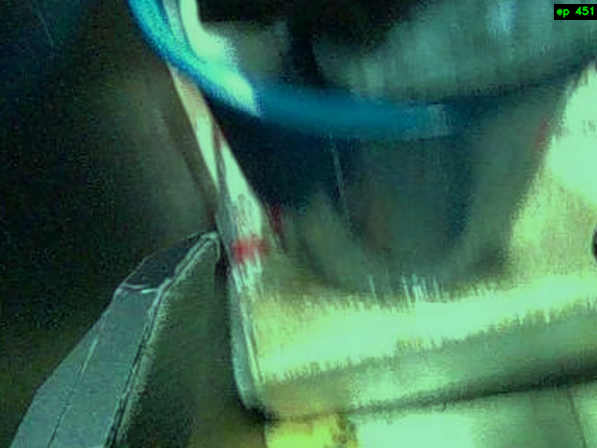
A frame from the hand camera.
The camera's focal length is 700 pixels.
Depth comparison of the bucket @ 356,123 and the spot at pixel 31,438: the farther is the bucket @ 356,123.
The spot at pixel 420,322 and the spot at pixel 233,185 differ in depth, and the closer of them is the spot at pixel 420,322.
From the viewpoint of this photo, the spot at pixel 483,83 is 27.0 centimetres away.
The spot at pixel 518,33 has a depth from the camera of 25.2 centimetres.
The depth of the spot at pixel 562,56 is 25.0 centimetres.
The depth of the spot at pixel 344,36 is 28.6 centimetres.
